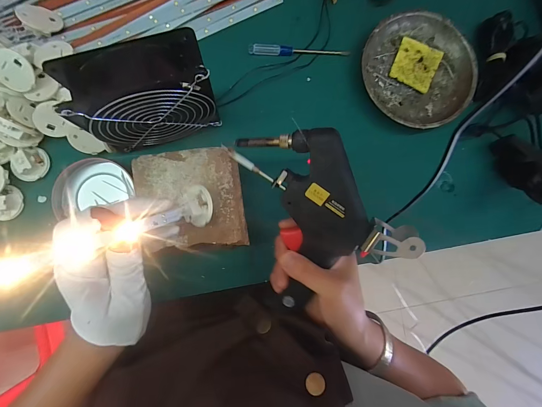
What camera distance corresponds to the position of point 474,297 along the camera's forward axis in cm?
48.9

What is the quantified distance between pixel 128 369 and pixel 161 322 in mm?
55

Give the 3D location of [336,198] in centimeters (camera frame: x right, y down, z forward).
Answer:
(5.7, -0.4, 24.3)

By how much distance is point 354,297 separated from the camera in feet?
0.858

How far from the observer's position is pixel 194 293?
328 millimetres

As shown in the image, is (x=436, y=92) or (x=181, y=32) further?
(x=436, y=92)

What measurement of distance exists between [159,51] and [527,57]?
17.21 inches

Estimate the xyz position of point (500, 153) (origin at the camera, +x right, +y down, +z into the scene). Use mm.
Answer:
(287, -63, 349)

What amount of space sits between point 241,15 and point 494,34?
31.6cm

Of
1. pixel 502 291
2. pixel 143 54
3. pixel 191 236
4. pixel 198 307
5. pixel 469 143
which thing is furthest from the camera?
pixel 502 291

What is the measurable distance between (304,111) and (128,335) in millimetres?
307

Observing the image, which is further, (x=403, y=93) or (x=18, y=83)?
(x=403, y=93)

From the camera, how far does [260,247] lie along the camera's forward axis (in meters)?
0.339

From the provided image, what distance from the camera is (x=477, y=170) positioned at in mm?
356

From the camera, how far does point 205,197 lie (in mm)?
257

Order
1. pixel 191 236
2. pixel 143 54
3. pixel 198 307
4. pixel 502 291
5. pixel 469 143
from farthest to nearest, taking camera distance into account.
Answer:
1. pixel 502 291
2. pixel 469 143
3. pixel 198 307
4. pixel 191 236
5. pixel 143 54

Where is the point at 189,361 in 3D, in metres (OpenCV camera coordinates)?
(-0.077, 0.148, 0.263)

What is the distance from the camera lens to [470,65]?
34.9 centimetres

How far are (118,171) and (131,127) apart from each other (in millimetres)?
86

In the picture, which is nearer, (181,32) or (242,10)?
(181,32)

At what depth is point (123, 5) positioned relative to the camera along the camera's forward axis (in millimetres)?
323

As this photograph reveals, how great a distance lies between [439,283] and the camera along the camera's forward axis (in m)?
0.546

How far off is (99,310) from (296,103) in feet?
0.986
